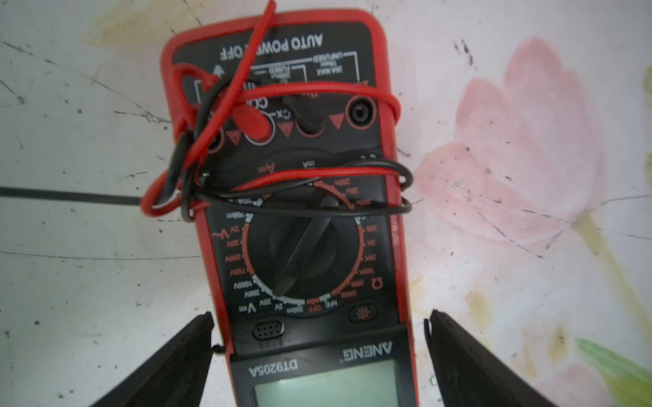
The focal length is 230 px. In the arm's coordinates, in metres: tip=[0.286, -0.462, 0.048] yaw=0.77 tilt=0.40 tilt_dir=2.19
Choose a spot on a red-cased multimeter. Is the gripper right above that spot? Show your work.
Red-cased multimeter: pixel (315, 324)
Spot straight below the gripper: (321, 325)
Gap right in the image: about -0.003 m
Gap up in the image: about 0.000 m
Image right, in the arm's axes = (cos(yaw), sin(yaw)) = (cos(0.77), sin(0.77)) = (0.718, 0.696)
Image up, in the arm's axes = (-sin(yaw), cos(yaw)) = (-0.696, 0.718)
Move = gap right * image right + gap up * image up = -0.003 * (0.718, 0.696) + 0.000 * (-0.696, 0.718) = (-0.002, -0.002) m
New position = tip + move = (0.286, -0.462) + (-0.002, -0.002) = (0.284, -0.464) m
Distance to move = sqrt((-0.002)^2 + (-0.002)^2) = 0.003 m
Lined up (within 0.02 m)? 0.003 < 0.02, so yes
